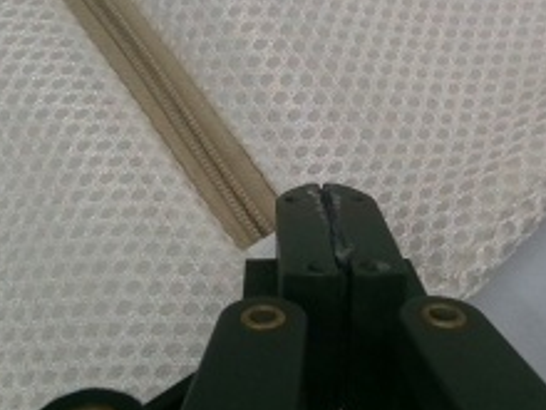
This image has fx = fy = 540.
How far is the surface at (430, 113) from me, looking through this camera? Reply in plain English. 10.8 cm from the camera.
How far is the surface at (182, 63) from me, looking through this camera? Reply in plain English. 12.4 cm from the camera.
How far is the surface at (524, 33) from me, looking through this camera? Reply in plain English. 11.8 cm from the camera.
